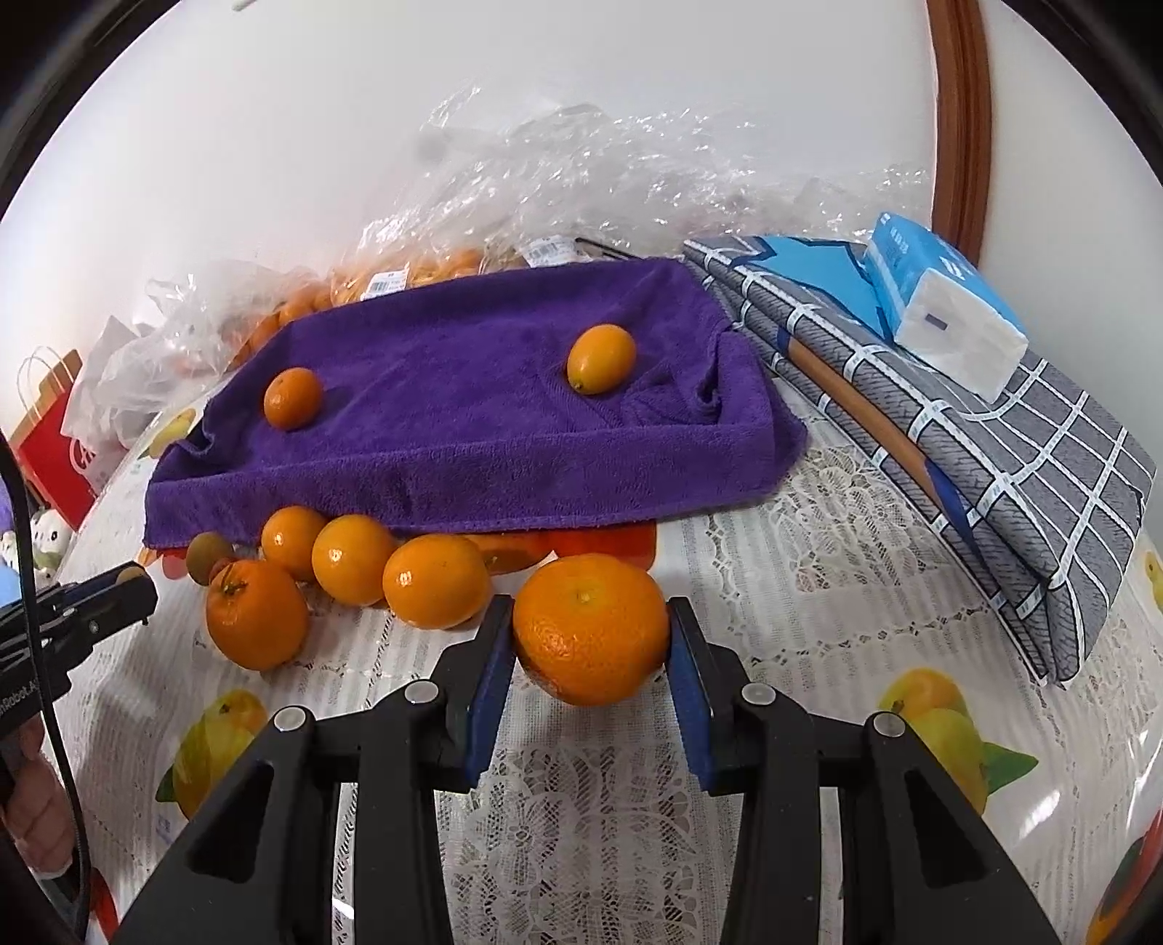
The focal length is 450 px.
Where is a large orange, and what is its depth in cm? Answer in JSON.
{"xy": [591, 624], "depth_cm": 9.9}
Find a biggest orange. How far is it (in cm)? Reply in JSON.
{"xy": [256, 608], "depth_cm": 11.7}
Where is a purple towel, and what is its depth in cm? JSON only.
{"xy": [450, 421], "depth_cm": 22.1}
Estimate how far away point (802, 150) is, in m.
0.34
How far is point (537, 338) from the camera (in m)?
0.27
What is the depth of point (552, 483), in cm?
15.6
